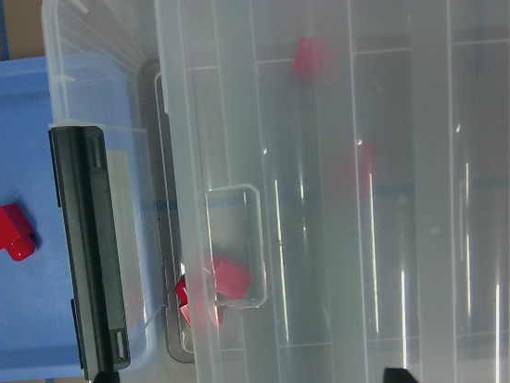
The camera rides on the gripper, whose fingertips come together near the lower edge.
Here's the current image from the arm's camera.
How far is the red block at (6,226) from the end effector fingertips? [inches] 14.4
